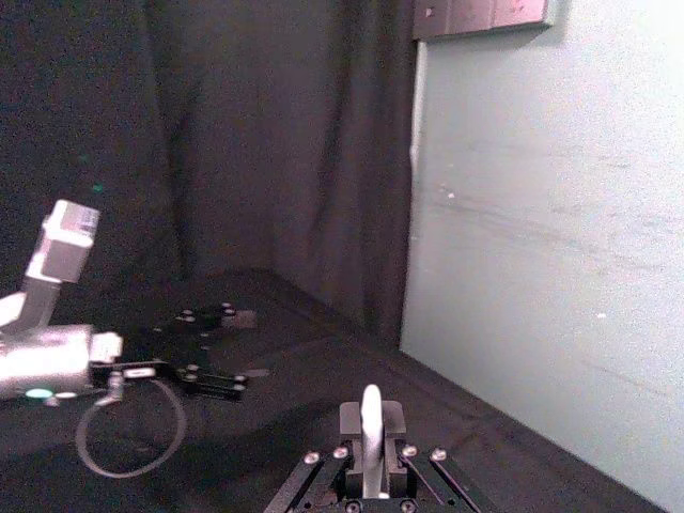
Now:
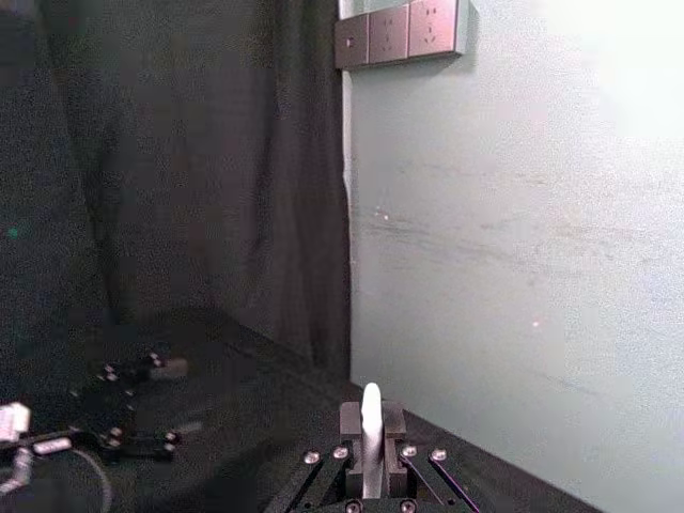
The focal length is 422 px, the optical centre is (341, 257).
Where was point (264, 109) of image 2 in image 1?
[338, 78]
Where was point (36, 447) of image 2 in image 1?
[126, 372]
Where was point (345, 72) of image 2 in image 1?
[422, 43]
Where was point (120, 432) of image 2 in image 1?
[196, 368]
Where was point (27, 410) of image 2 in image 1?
[120, 339]
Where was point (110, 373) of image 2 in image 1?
[189, 316]
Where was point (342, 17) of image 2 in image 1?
out of view
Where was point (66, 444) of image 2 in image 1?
[150, 373]
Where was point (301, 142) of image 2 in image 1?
[372, 113]
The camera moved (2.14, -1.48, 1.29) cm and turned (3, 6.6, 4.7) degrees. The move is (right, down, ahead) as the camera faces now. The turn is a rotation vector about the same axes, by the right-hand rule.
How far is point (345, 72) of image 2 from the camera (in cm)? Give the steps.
Match in image 1: (422, 43)
Lens distortion: small
Without the rotation = (422, 43) rotated by (-3, -6.6, -4.7) degrees = (355, 69)
Disparity in x = 355 − 345 = 10 px
Pixels from centre = 355 − 341 = 14 px
Depth = (focal length × move right − pixels from centre × move ahead) ÷ disparity = (422 × 2.14 − 14 × 1.29) ÷ 10 = (903.08 − 18.06) ÷ 10 = 885.02 ÷ 10 = 88.5 cm
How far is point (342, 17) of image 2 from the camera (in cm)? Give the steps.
Match in image 1: out of view, so can't triangulate
Depth ≈ 83.1 cm
